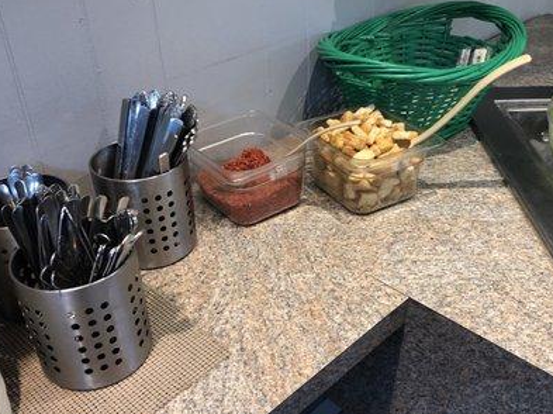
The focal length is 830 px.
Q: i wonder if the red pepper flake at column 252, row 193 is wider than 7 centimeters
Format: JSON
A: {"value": true}
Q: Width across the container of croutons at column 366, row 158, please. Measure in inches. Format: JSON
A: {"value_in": 6.5}
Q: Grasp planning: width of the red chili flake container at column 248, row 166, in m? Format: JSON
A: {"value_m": 0.151}
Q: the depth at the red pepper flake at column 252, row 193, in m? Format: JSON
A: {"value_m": 1.065}
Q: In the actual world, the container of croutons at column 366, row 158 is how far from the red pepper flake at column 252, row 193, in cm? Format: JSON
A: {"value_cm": 15.2}
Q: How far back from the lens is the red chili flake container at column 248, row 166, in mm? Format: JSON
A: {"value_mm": 1065}
